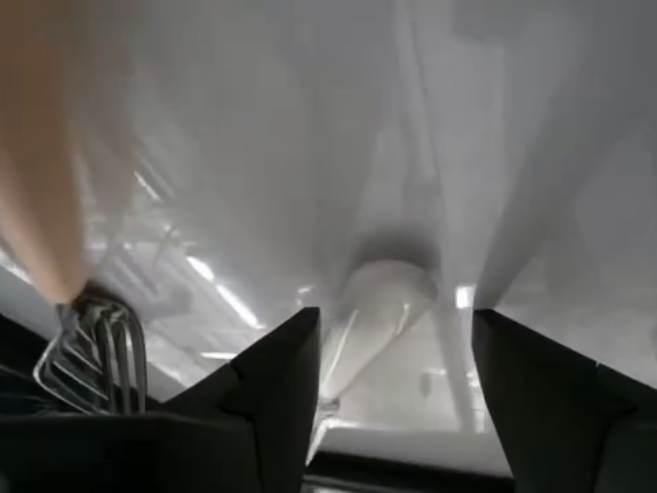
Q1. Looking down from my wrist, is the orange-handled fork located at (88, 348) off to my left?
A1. Yes.

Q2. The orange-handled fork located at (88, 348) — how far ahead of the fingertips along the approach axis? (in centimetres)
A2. ~3.7 centimetres.

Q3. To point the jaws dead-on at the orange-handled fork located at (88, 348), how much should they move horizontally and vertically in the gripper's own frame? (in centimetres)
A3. 10.5 centimetres to the left and 3.0 centimetres down.

